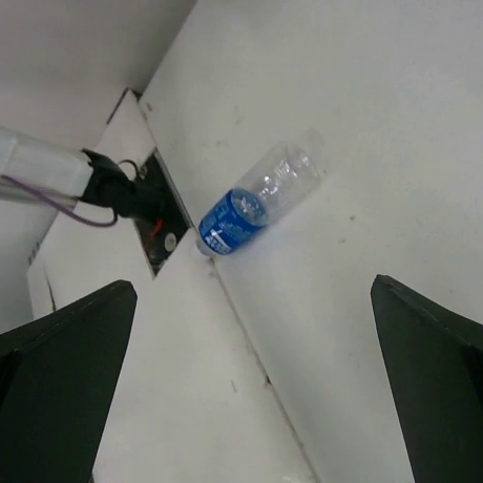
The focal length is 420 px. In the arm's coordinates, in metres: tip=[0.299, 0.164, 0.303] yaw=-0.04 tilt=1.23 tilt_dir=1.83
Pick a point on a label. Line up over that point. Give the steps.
Label: at (226, 230)
Going straight down, the gripper lands at: (474, 314)
Offset right in the image ≈ -0.258 m
Offset up in the image ≈ 0.112 m
Image right, in the arm's axes = (cos(yaw), sin(yaw)) = (cos(-0.04), sin(-0.04)) = (0.999, -0.040)
Image up, in the arm's axes = (-sin(yaw), cos(yaw)) = (0.040, 0.999)
Move = offset right × image right + offset up × image up = -0.258 × (0.999, -0.040) + 0.112 × (0.040, 0.999) = (-0.253, 0.122) m
Target = tip + move = (0.299, 0.164) + (-0.253, 0.122) = (0.046, 0.286) m
Length of the move = √((-0.253)² + 0.122²) = 0.281 m
Lined up to begin with (within 0.02 m)? 0.281 ≥ 0.02, so no
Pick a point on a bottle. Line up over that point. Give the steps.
Bottle: at (279, 181)
Going straight down, the gripper lands at: (474, 314)
Offset right in the image ≈ -0.211 m
Offset up in the image ≈ 0.178 m
Image right, in the arm's axes = (cos(yaw), sin(yaw)) = (cos(-0.04), sin(-0.04)) = (0.999, -0.040)
Image up, in the arm's axes = (-sin(yaw), cos(yaw)) = (0.040, 0.999)
Move = offset right × image right + offset up × image up = -0.211 × (0.999, -0.040) + 0.178 × (0.040, 0.999) = (-0.204, 0.186) m
Target = tip + move = (0.299, 0.164) + (-0.204, 0.186) = (0.095, 0.350) m
Length of the move = √((-0.204)² + 0.186²) = 0.276 m
Lined up to begin with (within 0.02 m)? 0.276 ≥ 0.02, so no
